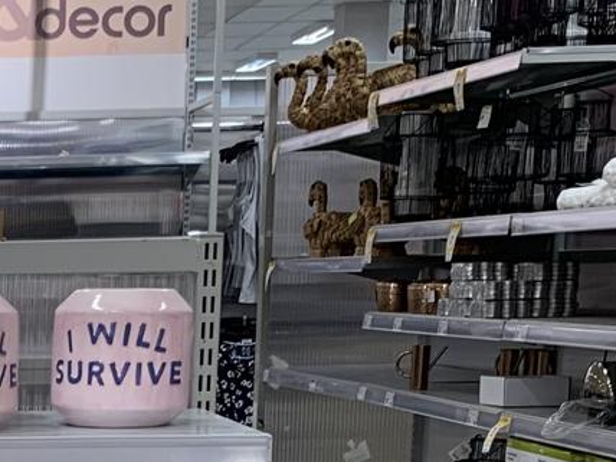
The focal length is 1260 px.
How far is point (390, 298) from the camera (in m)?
3.670
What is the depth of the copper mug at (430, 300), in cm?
348.2
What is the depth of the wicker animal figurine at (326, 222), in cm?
422.7
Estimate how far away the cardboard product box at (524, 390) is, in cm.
307.6
